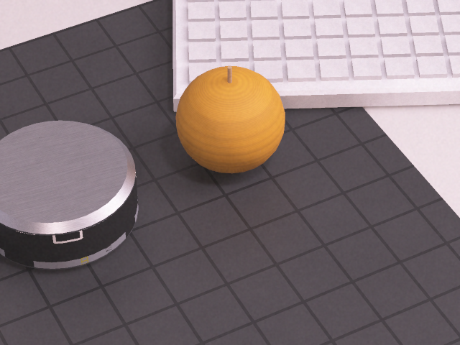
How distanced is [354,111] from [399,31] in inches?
2.45

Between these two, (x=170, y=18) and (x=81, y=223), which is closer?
(x=81, y=223)

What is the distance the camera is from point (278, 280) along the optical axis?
78.3 cm

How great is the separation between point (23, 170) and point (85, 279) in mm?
66

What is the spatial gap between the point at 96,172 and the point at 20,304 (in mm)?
79

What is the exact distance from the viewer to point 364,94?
86.9cm

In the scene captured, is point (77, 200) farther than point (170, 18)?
No

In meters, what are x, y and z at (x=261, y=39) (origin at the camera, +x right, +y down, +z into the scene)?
(0.019, -0.079, 0.899)

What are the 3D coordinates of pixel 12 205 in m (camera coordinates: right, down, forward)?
(-0.111, 0.017, 0.775)

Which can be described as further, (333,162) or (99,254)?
(333,162)

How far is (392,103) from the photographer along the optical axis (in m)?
0.874

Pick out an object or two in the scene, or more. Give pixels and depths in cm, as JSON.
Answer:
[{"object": "can", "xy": [65, 195], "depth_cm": 77.9}]

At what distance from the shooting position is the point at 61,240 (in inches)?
30.28

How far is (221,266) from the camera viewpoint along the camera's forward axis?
790mm

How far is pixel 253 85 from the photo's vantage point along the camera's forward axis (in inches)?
31.94

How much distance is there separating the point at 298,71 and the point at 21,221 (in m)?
0.199

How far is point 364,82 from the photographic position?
87.2 cm

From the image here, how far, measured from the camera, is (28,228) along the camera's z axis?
30.17 inches
